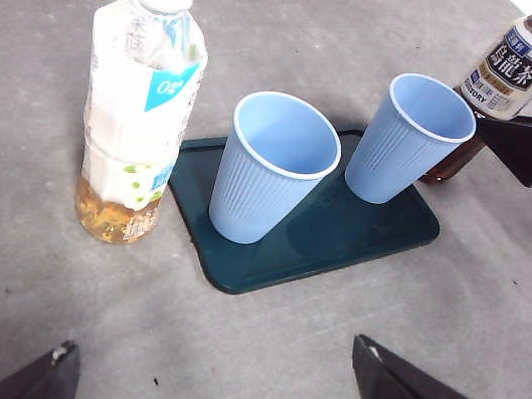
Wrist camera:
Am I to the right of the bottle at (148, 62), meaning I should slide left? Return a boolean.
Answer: true
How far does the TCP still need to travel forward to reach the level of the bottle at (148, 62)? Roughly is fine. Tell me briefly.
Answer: Around 15cm to go.
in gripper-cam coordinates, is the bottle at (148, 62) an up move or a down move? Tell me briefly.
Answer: In the picture, up.
